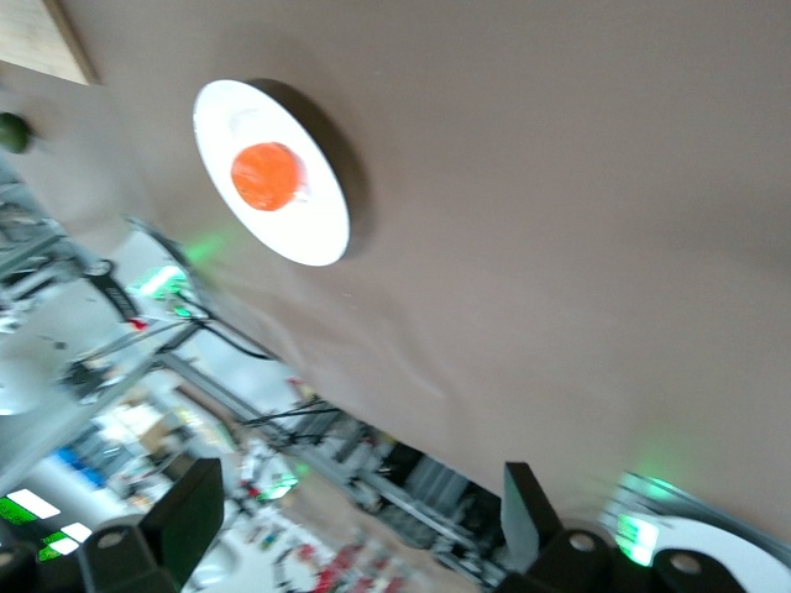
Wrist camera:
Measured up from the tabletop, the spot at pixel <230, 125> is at 0.019m.
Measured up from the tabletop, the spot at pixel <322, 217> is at 0.015m.
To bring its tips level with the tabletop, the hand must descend 0.271m.
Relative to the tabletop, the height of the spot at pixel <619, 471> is 0.000m.
